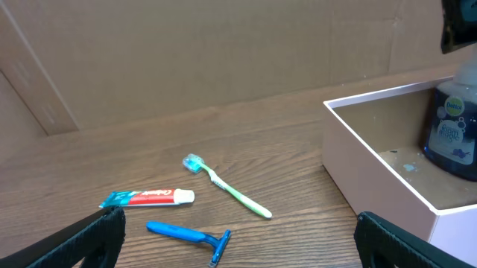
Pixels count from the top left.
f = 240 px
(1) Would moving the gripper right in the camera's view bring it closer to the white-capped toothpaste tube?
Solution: no
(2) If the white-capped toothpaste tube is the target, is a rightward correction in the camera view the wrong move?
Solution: yes
